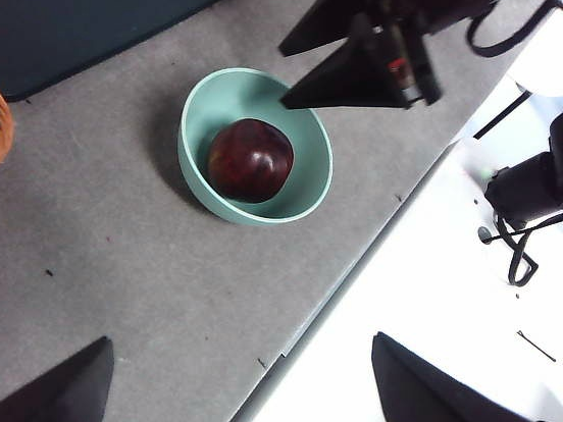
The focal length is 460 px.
1. Is the arm lined up on the bowl at 238,93, give or take 20 millimeters? Answer yes or no.
No
2. What side-to-side motion aligns the claw with the dark maroon plum at 251,154?
4 millimeters to the right
3. up/down in my cam frame to face the dark maroon plum at 251,154
Up
4. How much approach distance remains between the fingertips and the bowl at 238,93?
270 millimeters
5. How far forward is the dark maroon plum at 251,154, measured from the fingertips along where the gripper points?
210 millimeters
